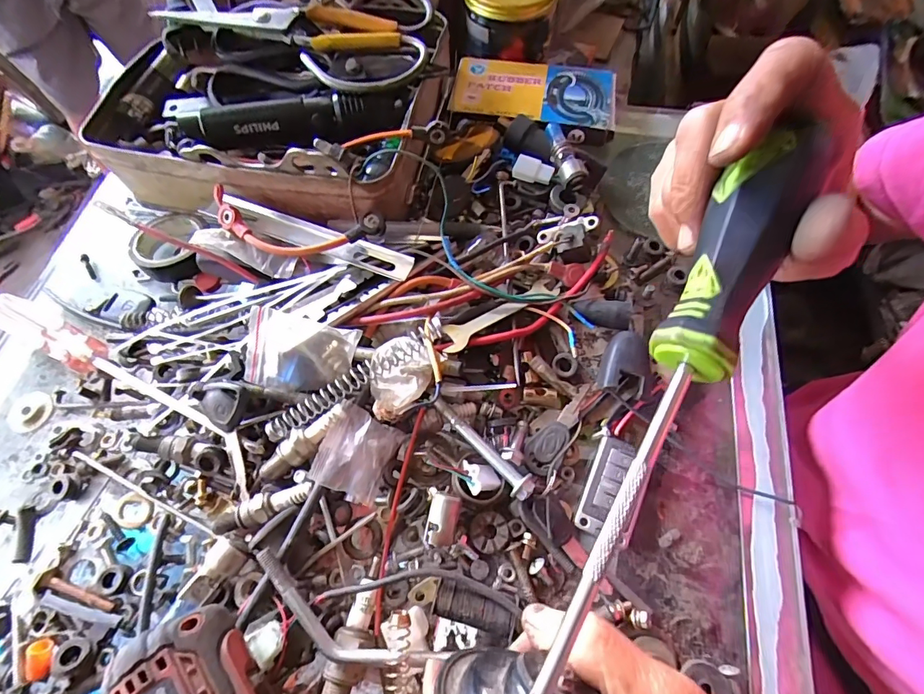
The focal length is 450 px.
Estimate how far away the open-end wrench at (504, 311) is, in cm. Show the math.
Opposite edges: (450, 340), (557, 290)
True span parallel to the image plane ≈ 7.8 cm
Span in pixels = √((557 − 450)² + (340 − 290)²) = 118 px
Depth = focal length × true span / span in pixels = 450 × 7.8 / 118 = 29.7 cm
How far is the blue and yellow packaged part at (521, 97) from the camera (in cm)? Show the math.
Opposite edges: (454, 81), (615, 101)
True span parallel to the image plane ≈ 14.0 cm
Span in pixels = √((615 − 454)² + (101 − 81)²) = 162 px
Depth = focal length × true span / span in pixels = 450 × 14.0 / 162 = 38.9 cm
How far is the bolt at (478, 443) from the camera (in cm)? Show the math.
Opposite edges: (440, 398), (528, 497)
True span parallel to the image plane ≈ 7.7 cm
Span in pixels = √((528 − 440)² + (497 − 398)²) = 132 px
Depth = focal length × true span / span in pixels = 450 × 7.7 / 132 = 26.2 cm
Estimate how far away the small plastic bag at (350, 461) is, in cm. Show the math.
Opposite edges: (366, 411), (328, 488)
True span parallel to the image plane ≈ 5.1 cm
Span in pixels = √((366 − 328)² + (488 − 411)²) = 86 px
Depth = focal length × true span / span in pixels = 450 × 5.1 / 86 = 26.7 cm
